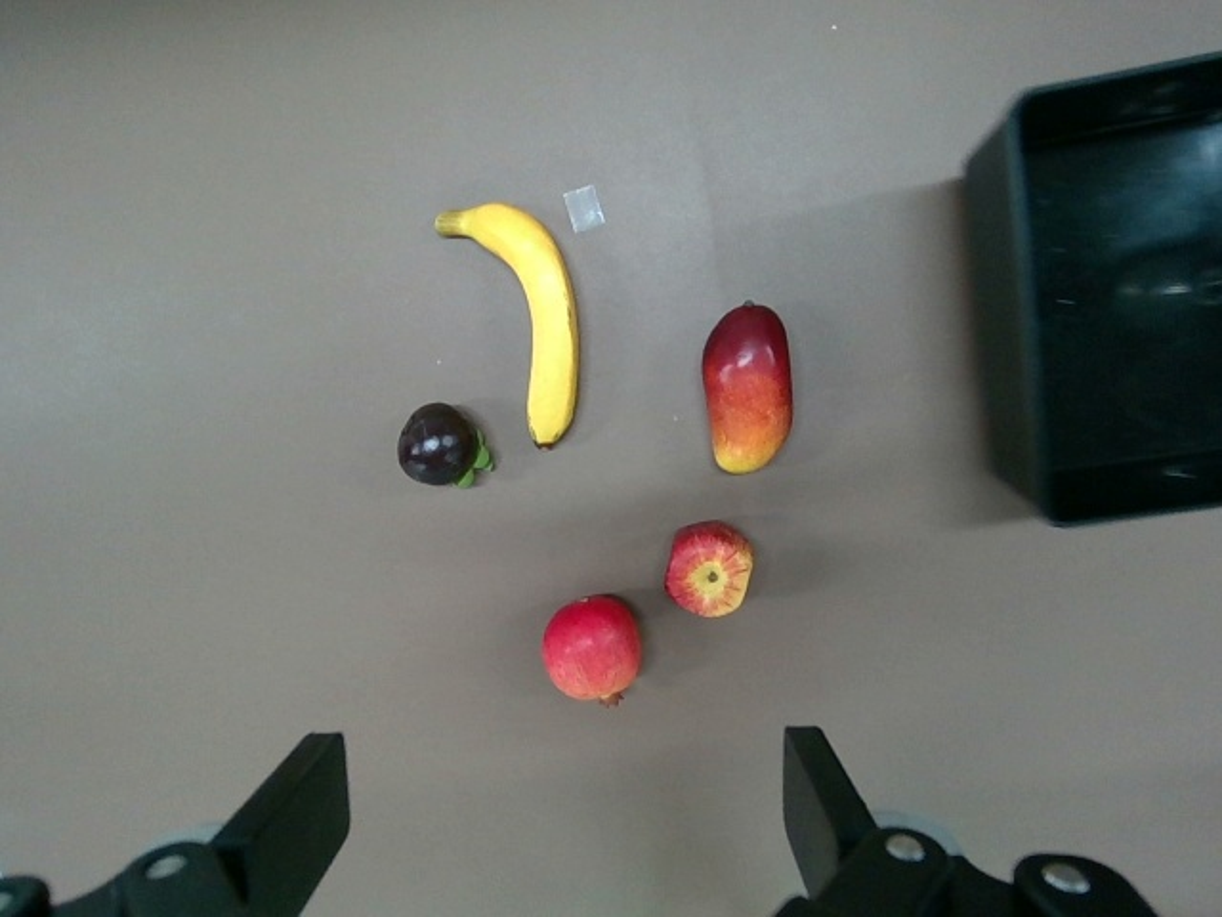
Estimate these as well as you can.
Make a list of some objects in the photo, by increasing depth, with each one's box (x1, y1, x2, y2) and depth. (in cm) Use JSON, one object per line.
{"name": "red mango", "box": [703, 300, 792, 474], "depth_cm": 51.0}
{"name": "black plastic bin", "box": [966, 53, 1222, 525], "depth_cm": 52.0}
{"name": "yellow banana", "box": [433, 203, 579, 449], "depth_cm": 53.2}
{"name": "red apple", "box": [664, 520, 754, 617], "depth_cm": 53.7}
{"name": "clear tape piece", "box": [563, 185, 605, 233], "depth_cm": 55.1}
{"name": "red pomegranate", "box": [542, 596, 642, 707], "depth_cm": 55.3}

